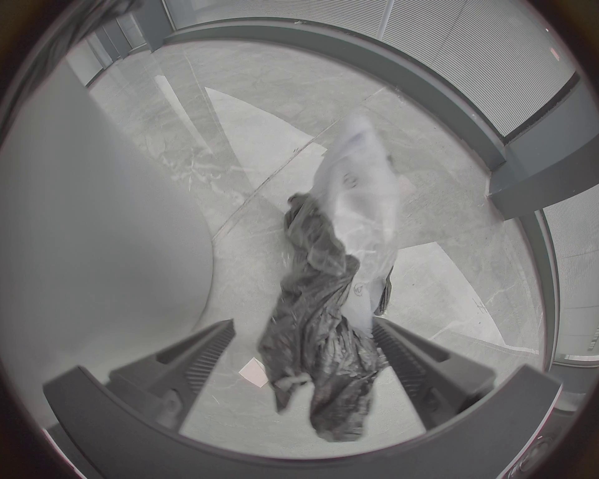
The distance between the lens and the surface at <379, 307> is 0.14 m.
